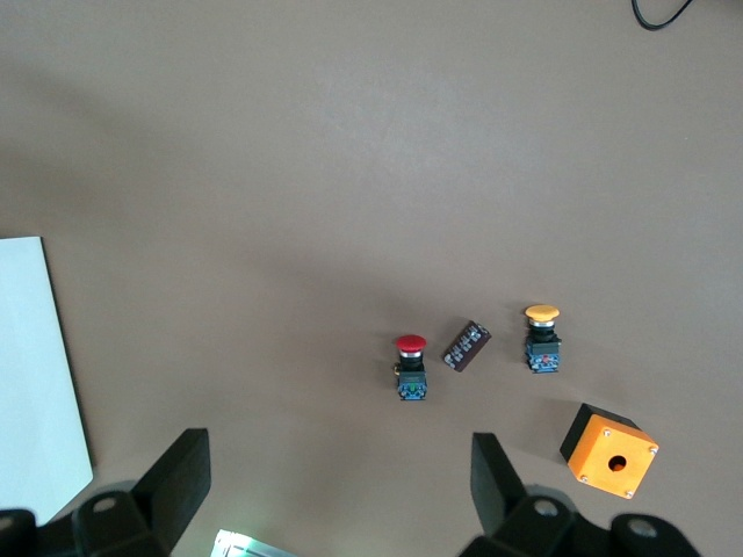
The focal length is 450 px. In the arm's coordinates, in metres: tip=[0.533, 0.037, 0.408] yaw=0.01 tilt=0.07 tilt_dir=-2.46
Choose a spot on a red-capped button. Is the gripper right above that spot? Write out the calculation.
Red-capped button: at (411, 367)
Spot straight below the gripper: (381, 275)
Gap right in the image ≈ 0.038 m
Gap up in the image ≈ -0.113 m
Image right, in the arm's axes = (cos(yaw), sin(yaw)) = (cos(0.01), sin(0.01)) = (1.000, 0.010)
Image up, in the arm's axes = (-sin(yaw), cos(yaw)) = (-0.010, 1.000)
Move = gap right × image right + gap up × image up = 0.038 × (1.000, 0.010) + (-0.113) × (-0.010, 1.000) = (0.039, -0.113) m
Target = tip + move = (0.533, 0.037) + (0.039, -0.113) = (0.572, -0.076) m
Distance to move = √(0.039² + (-0.113)²) = 0.120 m
Lined up (within 0.02 m)? 0.120 ≥ 0.02, so no
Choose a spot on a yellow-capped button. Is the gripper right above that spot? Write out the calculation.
Yellow-capped button: at (540, 337)
Spot straight below the gripper: (381, 275)
Gap right in the image ≈ 0.194 m
Gap up in the image ≈ -0.074 m
Image right, in the arm's axes = (cos(yaw), sin(yaw)) = (cos(0.01), sin(0.01)) = (1.000, 0.010)
Image up, in the arm's axes = (-sin(yaw), cos(yaw)) = (-0.010, 1.000)
Move = gap right × image right + gap up × image up = 0.194 × (1.000, 0.010) + (-0.074) × (-0.010, 1.000) = (0.195, -0.072) m
Target = tip + move = (0.533, 0.037) + (0.195, -0.072) = (0.728, -0.035) m
Distance to move = √(0.195² + (-0.072)²) = 0.208 m
Lined up (within 0.02 m)? 0.208 ≥ 0.02, so no
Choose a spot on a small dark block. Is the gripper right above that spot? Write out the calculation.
Small dark block: at (466, 346)
Spot straight below the gripper: (381, 275)
Gap right in the image ≈ 0.105 m
Gap up in the image ≈ -0.087 m
Image right, in the arm's axes = (cos(yaw), sin(yaw)) = (cos(0.01), sin(0.01)) = (1.000, 0.010)
Image up, in the arm's axes = (-sin(yaw), cos(yaw)) = (-0.010, 1.000)
Move = gap right × image right + gap up × image up = 0.105 × (1.000, 0.010) + (-0.087) × (-0.010, 1.000) = (0.106, -0.086) m
Target = tip + move = (0.533, 0.037) + (0.106, -0.086) = (0.639, -0.049) m
Distance to move = √(0.106² + (-0.086)²) = 0.136 m
Lined up (within 0.02 m)? 0.136 ≥ 0.02, so no
